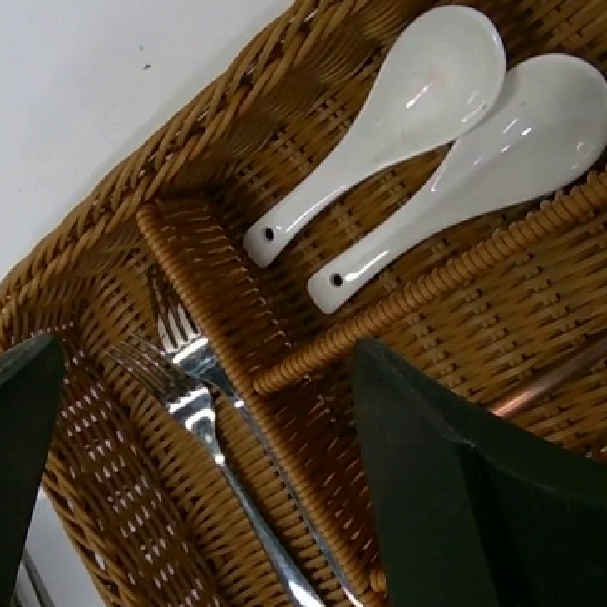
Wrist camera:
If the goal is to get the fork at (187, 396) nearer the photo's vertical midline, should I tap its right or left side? left
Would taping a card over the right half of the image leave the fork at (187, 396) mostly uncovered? yes
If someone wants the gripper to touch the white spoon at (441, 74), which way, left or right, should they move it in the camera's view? right
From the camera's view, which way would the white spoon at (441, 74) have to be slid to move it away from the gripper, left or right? right
